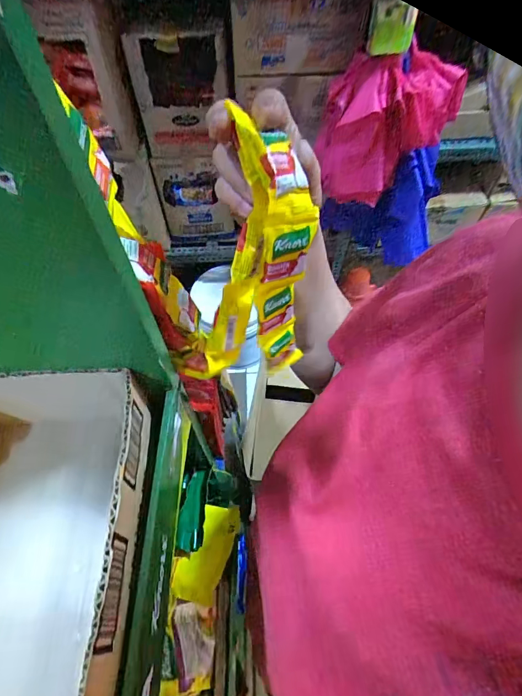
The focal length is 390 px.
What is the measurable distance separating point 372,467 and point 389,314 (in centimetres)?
11.2

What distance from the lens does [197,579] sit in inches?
14.65

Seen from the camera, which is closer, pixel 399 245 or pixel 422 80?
pixel 422 80

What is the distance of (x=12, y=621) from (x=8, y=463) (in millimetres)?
107

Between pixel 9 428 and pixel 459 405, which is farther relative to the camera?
pixel 9 428

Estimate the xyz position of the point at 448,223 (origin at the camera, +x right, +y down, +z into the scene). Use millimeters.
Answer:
(567, -376, 1192)

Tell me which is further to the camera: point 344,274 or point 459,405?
point 344,274

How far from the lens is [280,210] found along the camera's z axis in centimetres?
22.5

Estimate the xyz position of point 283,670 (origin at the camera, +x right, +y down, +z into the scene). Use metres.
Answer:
(0.014, 0.199, 0.243)

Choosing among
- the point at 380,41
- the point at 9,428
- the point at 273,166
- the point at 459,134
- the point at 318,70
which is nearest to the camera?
the point at 273,166

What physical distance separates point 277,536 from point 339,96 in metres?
0.84

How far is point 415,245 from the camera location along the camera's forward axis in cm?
103.0

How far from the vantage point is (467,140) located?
1.00 metres

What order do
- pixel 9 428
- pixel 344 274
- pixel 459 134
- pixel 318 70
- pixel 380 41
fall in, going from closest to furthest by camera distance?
pixel 9 428 → pixel 380 41 → pixel 318 70 → pixel 459 134 → pixel 344 274

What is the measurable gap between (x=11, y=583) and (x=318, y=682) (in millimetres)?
200

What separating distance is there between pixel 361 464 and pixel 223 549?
0.21m

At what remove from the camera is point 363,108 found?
82.5 centimetres

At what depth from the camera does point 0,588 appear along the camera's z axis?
0.836 ft

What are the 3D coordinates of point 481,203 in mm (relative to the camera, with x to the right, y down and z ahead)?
(645, -422, 1149)

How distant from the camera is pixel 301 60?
2.846 feet

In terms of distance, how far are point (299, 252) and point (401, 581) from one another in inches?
7.62

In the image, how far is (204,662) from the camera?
1.339 ft

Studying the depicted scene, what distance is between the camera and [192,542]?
37.9 cm
